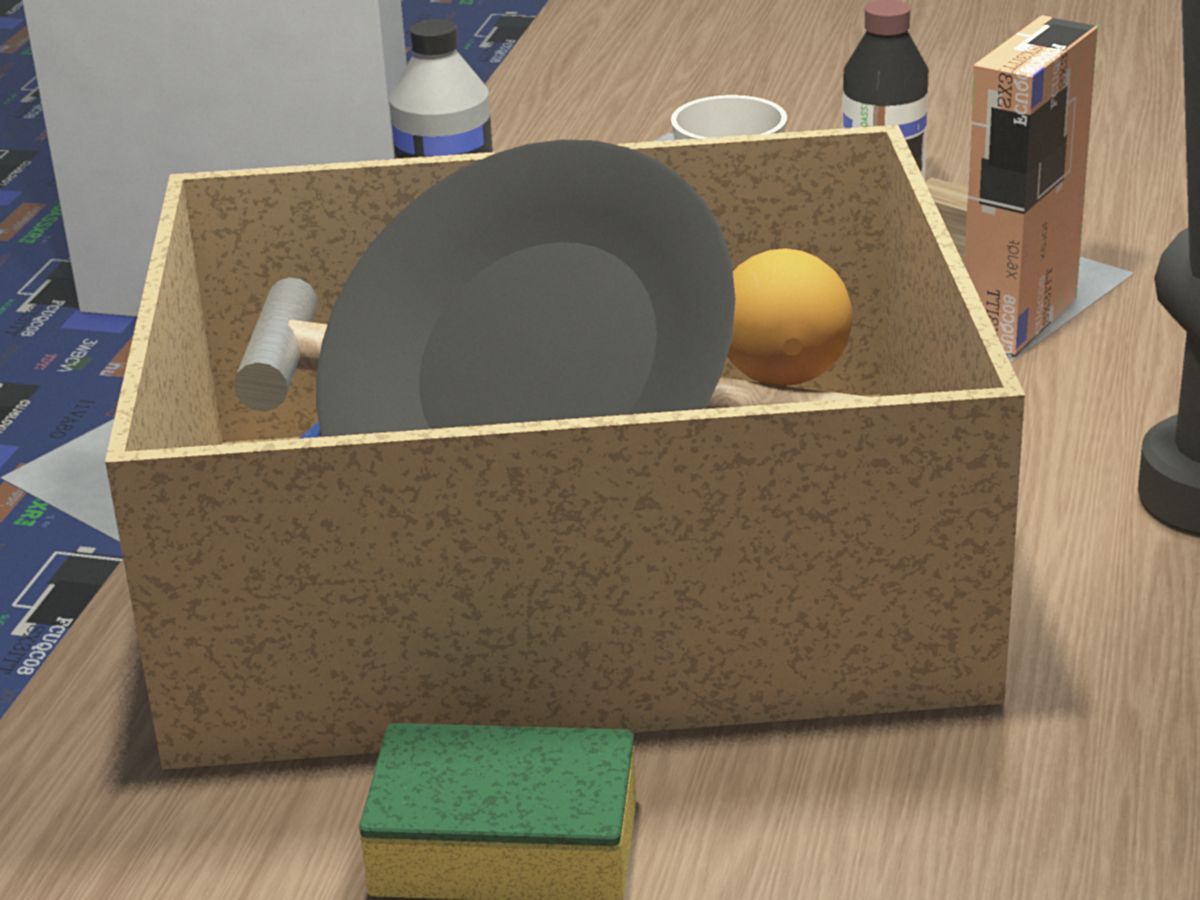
depth from camera for the plate near (532, 298)
Tell me briefly.
Its depth is about 112.1 cm.
For my depth test, please say which of the box near (1029, 175) and the sponge near (500, 813) is the farther object. Tell me briefly.
The box is further away.
Order point (910, 72) and point (98, 424) by distance to the camera: which is closest? Tell me briefly.
point (910, 72)
